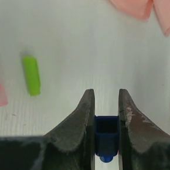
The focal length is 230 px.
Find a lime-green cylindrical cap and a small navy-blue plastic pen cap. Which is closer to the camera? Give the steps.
Lime-green cylindrical cap: pixel (31, 75), depth ~ 23.9 cm
Small navy-blue plastic pen cap: pixel (106, 132), depth ~ 11.6 cm
Compare the depths: 11.6 < 23.9
Closer to the camera: small navy-blue plastic pen cap
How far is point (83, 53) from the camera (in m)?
0.283
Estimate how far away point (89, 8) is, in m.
0.288
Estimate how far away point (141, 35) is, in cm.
34.0
